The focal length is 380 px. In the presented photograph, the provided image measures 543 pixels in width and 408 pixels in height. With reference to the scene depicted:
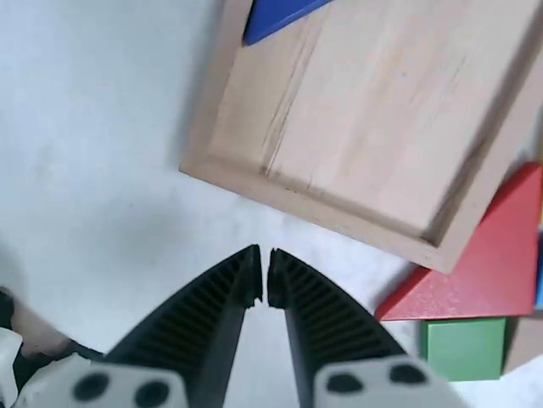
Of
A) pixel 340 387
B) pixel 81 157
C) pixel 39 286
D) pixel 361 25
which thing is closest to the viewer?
pixel 340 387

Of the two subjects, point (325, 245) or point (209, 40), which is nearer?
point (209, 40)

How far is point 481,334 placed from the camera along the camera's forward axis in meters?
0.18

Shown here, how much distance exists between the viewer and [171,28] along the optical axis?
0.493 feet

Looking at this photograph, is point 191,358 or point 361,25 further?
point 361,25

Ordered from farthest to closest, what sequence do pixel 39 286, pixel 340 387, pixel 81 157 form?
1. pixel 39 286
2. pixel 81 157
3. pixel 340 387

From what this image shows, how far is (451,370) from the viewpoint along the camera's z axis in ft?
0.61

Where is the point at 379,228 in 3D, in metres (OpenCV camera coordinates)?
(0.043, 0.010, 0.166)

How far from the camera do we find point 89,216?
17.8 centimetres

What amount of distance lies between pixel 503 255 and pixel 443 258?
0.088 ft

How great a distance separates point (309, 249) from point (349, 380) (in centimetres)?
10.6

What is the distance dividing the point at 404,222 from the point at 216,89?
0.10 m

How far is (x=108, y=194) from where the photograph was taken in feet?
0.57

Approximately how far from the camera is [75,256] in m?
0.18

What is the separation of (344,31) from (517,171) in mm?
93

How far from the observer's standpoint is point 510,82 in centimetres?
15.2

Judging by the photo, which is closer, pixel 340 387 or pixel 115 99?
pixel 340 387

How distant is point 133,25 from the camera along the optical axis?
15.0 centimetres

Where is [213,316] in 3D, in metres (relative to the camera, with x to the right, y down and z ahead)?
(-0.017, 0.028, 0.097)

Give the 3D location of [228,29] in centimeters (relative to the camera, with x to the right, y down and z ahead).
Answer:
(-2.0, -6.7, 14.8)

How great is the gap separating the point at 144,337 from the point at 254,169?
0.09 meters

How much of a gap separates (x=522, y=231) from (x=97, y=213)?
0.615 ft

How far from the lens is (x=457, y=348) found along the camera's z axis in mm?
182
